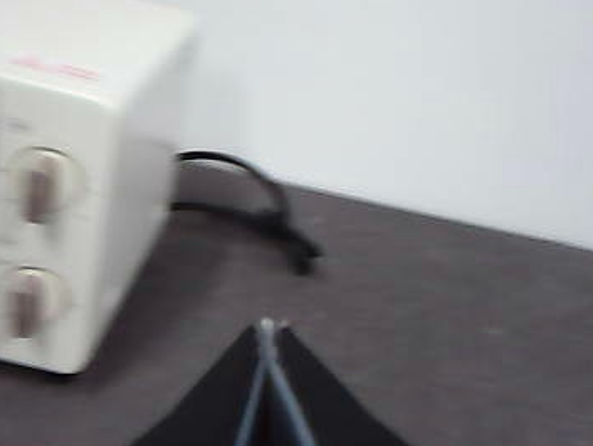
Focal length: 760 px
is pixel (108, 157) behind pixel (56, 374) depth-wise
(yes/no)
no

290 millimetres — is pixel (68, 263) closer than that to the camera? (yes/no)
no

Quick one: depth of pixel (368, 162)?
That's 819 millimetres.

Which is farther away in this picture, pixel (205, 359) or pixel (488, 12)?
Pixel (488, 12) is the farther one.

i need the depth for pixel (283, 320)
I'd say 602 millimetres.

